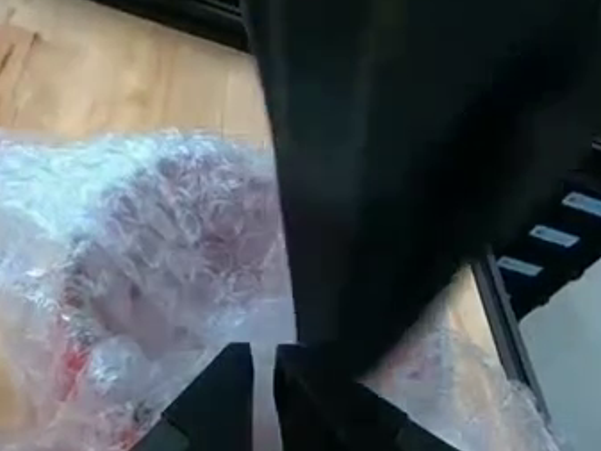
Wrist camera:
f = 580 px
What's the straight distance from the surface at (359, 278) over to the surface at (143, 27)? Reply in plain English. The vector from the surface at (359, 278) to the surface at (143, 27) has a length of 34.8 cm.
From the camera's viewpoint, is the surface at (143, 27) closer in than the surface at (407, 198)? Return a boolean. false
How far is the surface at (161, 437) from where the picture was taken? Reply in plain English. Along the camera's viewing axis, the surface at (161, 437) is 6.4 cm out.
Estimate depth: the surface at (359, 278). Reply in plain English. The surface at (359, 278) sits 10.2 cm from the camera.
